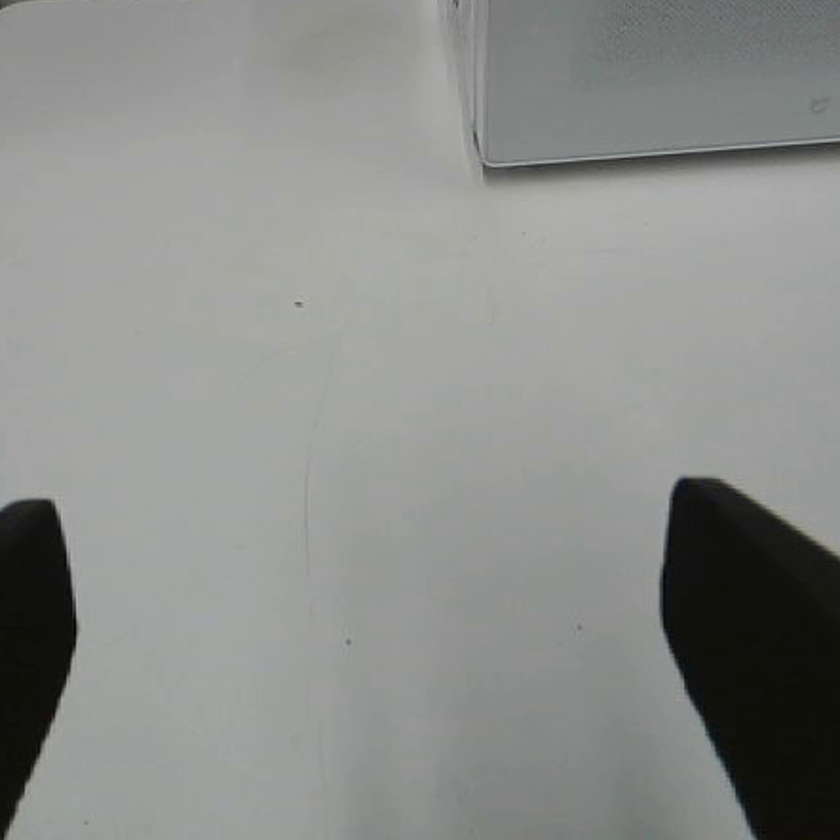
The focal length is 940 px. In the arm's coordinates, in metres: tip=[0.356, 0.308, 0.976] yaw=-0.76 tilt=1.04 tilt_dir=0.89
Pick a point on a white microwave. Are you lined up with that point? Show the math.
White microwave: pixel (713, 33)
Where the gripper would land, going straight down: below the image
Error right in the image ≈ 0.153 m
Error up in the image ≈ 0.360 m
Image right, in the arm's axes = (cos(yaw), sin(yaw)) = (cos(-0.76), sin(-0.76)) = (0.725, -0.689)
Image up, in the arm's axes = (-sin(yaw), cos(yaw)) = (0.689, 0.725)
Move = error right × image right + error up × image up = 0.153 × (0.725, -0.689) + 0.360 × (0.689, 0.725) = (0.359, 0.156) m
Target = tip + move = (0.356, 0.308) + (0.359, 0.156) = (0.715, 0.464) m
Length of the move = √(0.359² + 0.156²) = 0.391 m
Lined up (within 0.02 m)? 0.391 ≥ 0.02, so no
